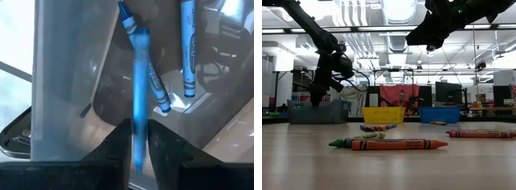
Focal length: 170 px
### From the wrist camera view, how far is the blue crayon located at column 140, row 100 from the fingertips?
(A) 3.9 cm
(B) 2.0 cm
B

### In the end effector's frame, what is the left/right and up/down move toward the grey bin located at column 228, row 69?
(A) 6.8 cm left, 3.1 cm down
(B) 6.8 cm right, 3.1 cm down
(C) 6.8 cm right, 3.1 cm up
(D) 6.8 cm left, 3.1 cm up
C

### Given the gripper's current pointing direction, how far ahead of the fingertips is the grey bin located at column 228, row 69?
(A) 8.5 cm
(B) 5.1 cm
(C) 3.1 cm
C

